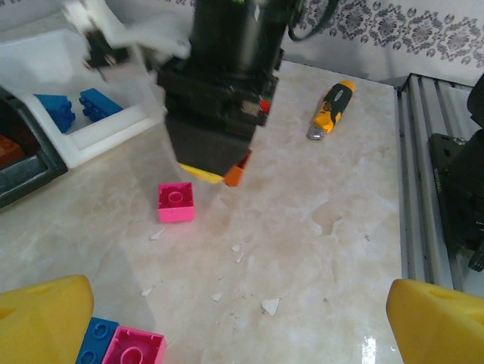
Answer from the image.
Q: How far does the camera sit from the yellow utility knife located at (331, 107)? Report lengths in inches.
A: About 16.2 in
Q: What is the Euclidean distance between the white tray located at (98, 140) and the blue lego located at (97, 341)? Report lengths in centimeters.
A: About 19.0 cm
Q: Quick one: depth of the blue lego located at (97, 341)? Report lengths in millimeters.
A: About 185 mm
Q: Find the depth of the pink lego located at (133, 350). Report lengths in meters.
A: About 0.183 m
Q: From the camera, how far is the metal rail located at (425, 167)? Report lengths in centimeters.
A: About 36.5 cm
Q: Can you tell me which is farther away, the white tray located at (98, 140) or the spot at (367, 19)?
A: The spot at (367, 19)
